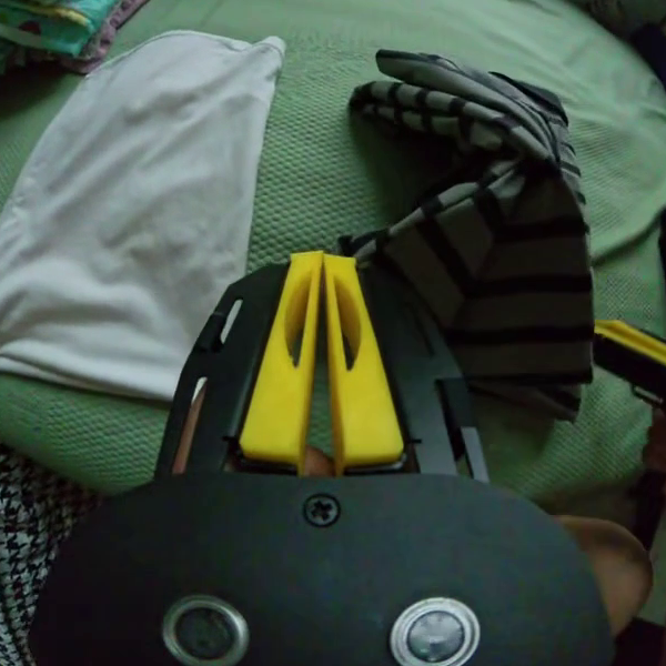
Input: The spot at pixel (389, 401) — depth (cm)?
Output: 7.7 cm.
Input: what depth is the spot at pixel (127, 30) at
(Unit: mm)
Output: 210 mm.
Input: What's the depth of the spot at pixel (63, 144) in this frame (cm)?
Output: 16.8 cm.
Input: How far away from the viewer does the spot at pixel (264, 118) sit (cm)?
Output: 20.0 cm.
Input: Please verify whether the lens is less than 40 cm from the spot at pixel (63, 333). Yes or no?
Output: Yes.
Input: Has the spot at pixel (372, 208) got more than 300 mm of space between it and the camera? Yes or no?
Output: No.
